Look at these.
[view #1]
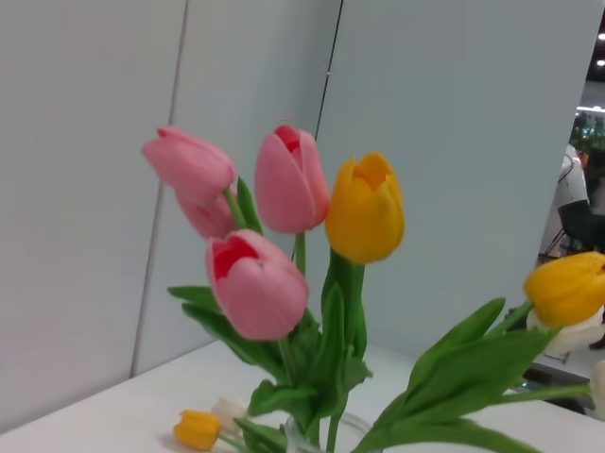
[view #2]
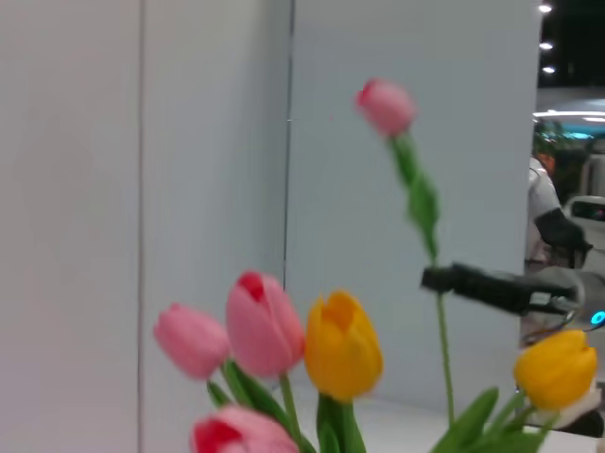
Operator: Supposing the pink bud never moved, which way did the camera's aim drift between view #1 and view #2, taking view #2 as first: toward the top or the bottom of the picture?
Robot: The bottom.
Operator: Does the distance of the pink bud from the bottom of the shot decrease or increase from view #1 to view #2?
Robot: Decrease.
